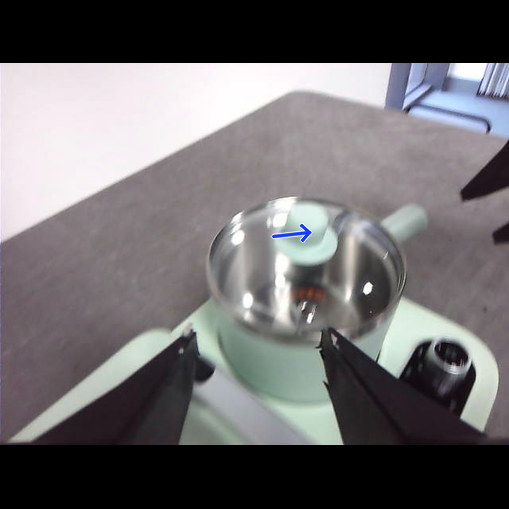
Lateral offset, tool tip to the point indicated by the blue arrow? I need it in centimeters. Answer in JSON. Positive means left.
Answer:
{"left_cm": -3.6}
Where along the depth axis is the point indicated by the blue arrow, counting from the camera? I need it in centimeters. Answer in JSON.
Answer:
{"result_cm": 26.1}
